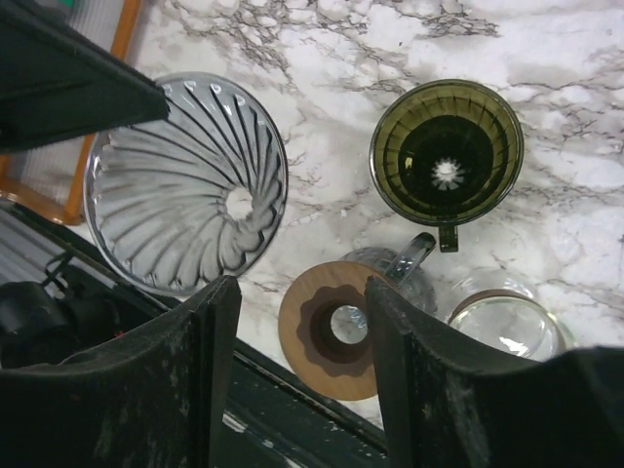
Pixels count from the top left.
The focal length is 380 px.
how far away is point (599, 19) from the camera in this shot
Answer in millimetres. Estimated at 309 millimetres.
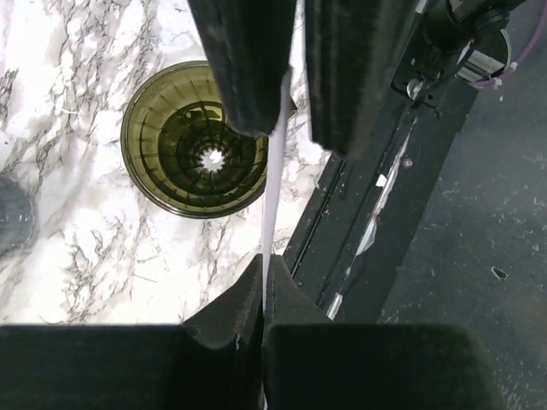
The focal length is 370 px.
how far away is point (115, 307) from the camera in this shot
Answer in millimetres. Estimated at 436 millimetres.
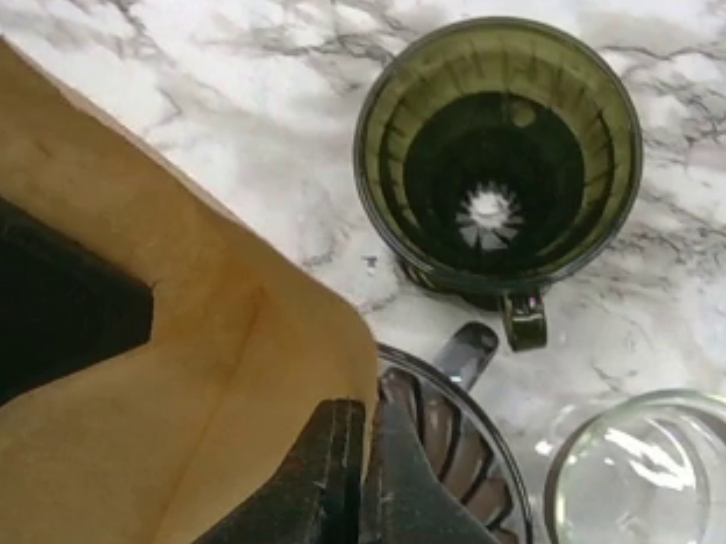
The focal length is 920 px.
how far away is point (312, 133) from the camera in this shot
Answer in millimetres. Estimated at 433 millimetres.
